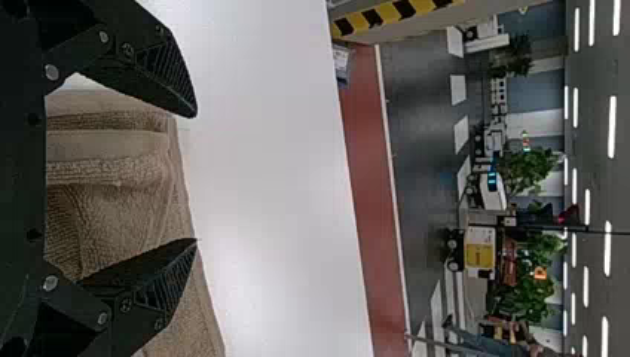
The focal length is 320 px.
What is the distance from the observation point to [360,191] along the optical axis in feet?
8.201

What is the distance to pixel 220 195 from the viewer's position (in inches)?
10.98

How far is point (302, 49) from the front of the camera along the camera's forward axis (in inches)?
14.77

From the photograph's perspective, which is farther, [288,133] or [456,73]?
[456,73]

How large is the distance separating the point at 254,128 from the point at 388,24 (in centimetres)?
198.4

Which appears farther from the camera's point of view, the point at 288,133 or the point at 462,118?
the point at 462,118

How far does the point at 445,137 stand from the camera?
5.299 metres

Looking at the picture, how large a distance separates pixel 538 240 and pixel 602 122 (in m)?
5.868

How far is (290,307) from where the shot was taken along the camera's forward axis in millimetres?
354

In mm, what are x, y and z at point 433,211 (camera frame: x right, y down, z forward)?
(1664, 491, 4533)

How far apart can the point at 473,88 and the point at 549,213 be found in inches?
166.15

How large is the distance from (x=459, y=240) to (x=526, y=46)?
36.563ft

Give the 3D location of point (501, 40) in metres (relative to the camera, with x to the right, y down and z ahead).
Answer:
(4.389, -3.210, 7.511)

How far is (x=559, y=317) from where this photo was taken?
1174.9 cm

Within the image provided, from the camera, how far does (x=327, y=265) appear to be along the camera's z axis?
0.415m

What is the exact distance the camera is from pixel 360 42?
241.7cm

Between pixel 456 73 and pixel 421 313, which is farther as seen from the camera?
pixel 456 73
